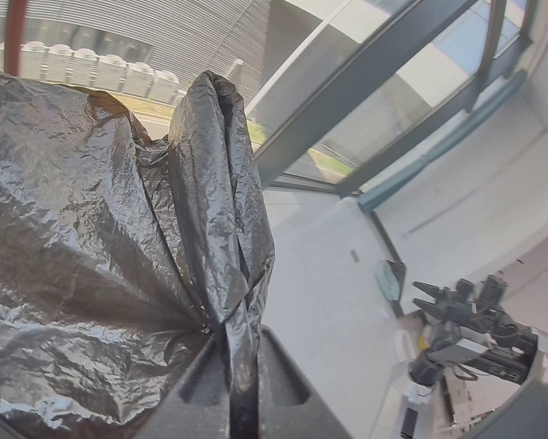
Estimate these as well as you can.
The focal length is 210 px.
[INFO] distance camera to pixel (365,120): 4.6 feet
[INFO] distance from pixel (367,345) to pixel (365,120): 5.0 feet
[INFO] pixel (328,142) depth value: 4.7 feet
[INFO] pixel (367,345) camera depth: 4.1 feet
